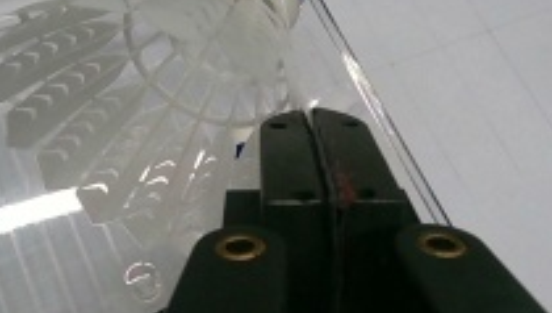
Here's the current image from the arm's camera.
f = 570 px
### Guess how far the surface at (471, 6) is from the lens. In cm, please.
29.6 centimeters

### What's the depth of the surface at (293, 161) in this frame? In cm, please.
10.3 centimeters

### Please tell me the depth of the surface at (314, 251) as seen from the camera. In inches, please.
3.5 inches

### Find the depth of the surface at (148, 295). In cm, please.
20.6 centimeters

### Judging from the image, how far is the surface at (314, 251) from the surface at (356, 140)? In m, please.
0.033 meters

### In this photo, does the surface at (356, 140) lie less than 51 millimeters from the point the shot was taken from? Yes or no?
No

